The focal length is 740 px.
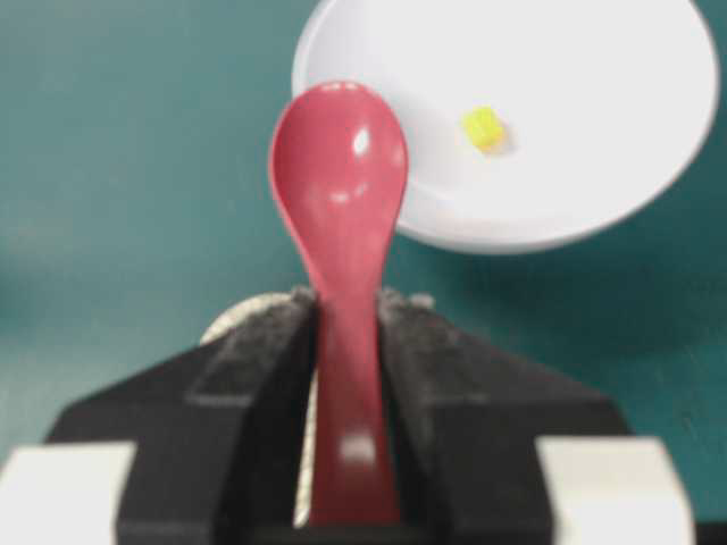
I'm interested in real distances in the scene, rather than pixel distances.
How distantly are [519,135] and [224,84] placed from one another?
155mm

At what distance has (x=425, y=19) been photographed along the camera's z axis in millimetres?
334

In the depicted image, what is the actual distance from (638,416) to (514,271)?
0.076m

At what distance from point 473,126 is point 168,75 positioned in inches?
6.69

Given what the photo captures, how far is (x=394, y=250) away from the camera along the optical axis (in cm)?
32.2

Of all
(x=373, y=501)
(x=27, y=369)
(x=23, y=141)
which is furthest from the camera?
(x=23, y=141)

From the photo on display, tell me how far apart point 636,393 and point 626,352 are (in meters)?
0.017

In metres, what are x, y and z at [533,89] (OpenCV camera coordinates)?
(0.079, -0.088, 0.335)

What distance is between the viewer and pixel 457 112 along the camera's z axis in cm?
33.2

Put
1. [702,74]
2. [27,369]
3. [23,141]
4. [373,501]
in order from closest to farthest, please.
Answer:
[373,501] < [702,74] < [27,369] < [23,141]

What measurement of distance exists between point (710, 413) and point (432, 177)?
144mm

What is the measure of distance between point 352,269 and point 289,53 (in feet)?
0.807

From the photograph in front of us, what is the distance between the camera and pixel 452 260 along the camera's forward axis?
0.316 metres

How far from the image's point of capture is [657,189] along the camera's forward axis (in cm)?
24.9

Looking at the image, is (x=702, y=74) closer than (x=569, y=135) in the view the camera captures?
Yes

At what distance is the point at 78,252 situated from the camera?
34.3 cm

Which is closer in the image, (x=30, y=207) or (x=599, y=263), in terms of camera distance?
(x=599, y=263)

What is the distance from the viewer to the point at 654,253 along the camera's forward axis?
306mm

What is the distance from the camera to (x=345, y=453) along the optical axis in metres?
0.150

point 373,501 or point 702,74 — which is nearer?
point 373,501

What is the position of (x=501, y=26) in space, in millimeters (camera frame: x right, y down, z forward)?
(66, -119, 341)

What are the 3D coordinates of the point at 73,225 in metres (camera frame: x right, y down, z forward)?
(-0.136, -0.028, 0.350)

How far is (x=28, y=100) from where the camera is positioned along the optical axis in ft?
1.285
